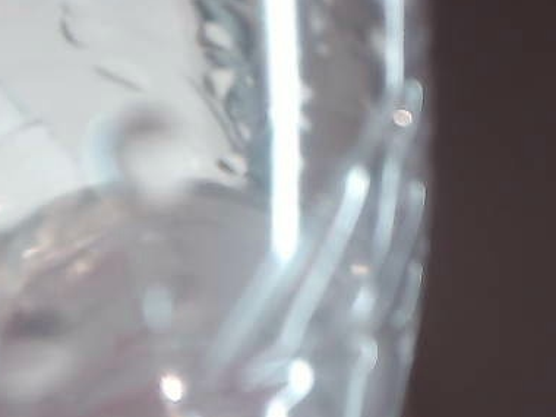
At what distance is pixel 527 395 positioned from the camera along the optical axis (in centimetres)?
49.6

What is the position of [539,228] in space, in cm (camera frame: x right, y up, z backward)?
(17.3, -1.4, -45.1)

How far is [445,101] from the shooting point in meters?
0.449

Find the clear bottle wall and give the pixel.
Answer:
[68,312]

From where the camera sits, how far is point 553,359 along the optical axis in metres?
0.478

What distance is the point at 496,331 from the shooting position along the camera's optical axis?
1.605 feet

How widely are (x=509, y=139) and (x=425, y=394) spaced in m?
0.220

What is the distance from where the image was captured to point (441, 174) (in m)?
0.468

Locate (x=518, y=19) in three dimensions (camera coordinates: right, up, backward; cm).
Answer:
(14.3, 11.2, -41.4)

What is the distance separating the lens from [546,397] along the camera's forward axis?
490 millimetres

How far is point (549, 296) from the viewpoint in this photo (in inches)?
18.26

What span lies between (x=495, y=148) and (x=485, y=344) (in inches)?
5.89

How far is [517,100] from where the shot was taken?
0.429 metres
